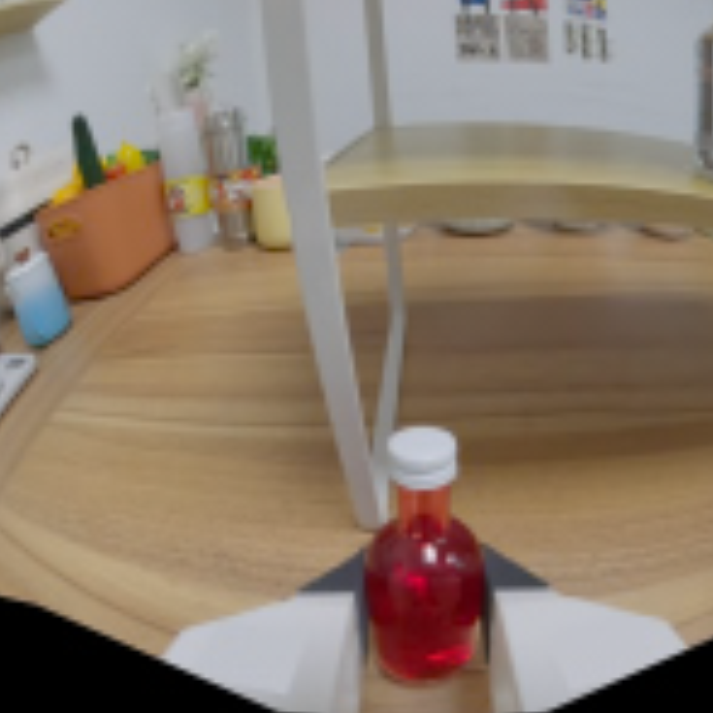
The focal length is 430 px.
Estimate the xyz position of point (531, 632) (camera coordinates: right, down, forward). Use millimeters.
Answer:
(34, 58, 69)

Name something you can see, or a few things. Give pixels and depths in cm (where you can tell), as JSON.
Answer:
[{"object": "white shelf post", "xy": [303, 167], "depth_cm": 9.9}, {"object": "orange pot", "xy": [104, 230], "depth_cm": 45.9}, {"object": "wooden shelf", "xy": [599, 186], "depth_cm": 9.1}, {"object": "light-blue cup", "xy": [36, 298]}, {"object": "wooden counter", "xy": [599, 385], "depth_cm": 25.1}]

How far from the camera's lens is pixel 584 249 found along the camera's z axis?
0.440 metres

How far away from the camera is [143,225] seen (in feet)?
1.718

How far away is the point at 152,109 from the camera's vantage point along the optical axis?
99.8 centimetres

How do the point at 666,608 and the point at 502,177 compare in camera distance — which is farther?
the point at 666,608

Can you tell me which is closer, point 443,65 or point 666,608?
point 666,608

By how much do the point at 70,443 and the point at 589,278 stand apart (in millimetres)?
497

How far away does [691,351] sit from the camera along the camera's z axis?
26.0cm

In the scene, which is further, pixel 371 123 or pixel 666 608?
pixel 371 123

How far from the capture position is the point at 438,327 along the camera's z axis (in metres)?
0.338

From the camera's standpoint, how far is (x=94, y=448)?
0.267 m

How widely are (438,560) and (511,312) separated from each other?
0.281 m

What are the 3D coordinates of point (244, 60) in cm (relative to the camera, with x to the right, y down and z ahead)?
(-54.4, -129.2, 148.8)

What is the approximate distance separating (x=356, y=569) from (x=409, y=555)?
0.77 inches

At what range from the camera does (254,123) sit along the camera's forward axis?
5.569ft

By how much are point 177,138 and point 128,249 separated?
6.55 inches

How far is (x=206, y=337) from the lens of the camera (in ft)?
1.237
